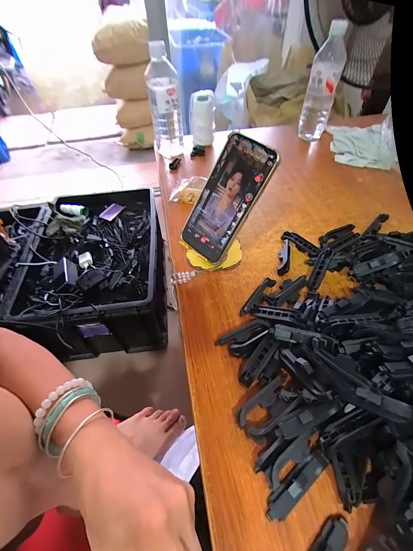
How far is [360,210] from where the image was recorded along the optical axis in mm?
489

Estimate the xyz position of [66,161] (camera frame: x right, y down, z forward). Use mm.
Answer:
(-1051, -852, 1903)

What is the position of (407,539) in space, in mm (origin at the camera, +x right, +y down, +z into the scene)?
(156, 204, 197)

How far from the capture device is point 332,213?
49.0cm

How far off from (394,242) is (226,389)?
0.331m

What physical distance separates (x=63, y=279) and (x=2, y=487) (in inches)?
28.61

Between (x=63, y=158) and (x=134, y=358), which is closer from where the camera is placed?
(x=134, y=358)

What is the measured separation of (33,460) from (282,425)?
0.225 m

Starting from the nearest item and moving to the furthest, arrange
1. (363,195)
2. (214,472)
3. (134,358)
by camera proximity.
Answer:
1. (214,472)
2. (363,195)
3. (134,358)

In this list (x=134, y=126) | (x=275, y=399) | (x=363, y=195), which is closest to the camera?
(x=275, y=399)

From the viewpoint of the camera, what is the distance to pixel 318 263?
15.06 inches

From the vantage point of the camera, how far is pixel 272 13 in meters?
1.269

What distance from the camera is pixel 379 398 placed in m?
0.222

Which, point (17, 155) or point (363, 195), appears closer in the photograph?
point (363, 195)

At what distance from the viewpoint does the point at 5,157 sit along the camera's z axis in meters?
2.005

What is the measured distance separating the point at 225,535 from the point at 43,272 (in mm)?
879

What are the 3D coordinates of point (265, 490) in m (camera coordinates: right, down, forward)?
(0.055, 0.198, 0.234)

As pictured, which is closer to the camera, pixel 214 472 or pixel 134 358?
pixel 214 472

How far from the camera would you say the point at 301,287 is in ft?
1.224

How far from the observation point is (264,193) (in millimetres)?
555

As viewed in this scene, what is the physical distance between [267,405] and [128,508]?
15.7cm

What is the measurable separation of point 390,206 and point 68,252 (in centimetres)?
95.3

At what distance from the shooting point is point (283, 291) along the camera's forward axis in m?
0.354
